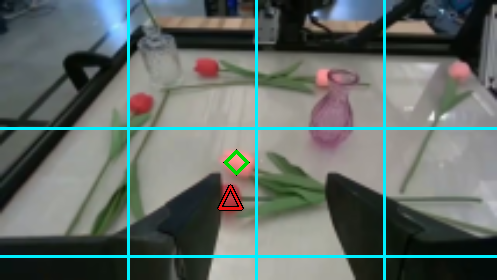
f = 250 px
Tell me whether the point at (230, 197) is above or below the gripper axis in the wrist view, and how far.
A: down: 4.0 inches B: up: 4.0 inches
A
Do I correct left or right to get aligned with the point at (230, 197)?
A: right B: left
B
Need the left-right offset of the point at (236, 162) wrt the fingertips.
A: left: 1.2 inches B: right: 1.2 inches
A
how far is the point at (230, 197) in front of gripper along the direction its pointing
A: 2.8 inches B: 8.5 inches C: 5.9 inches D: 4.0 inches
C
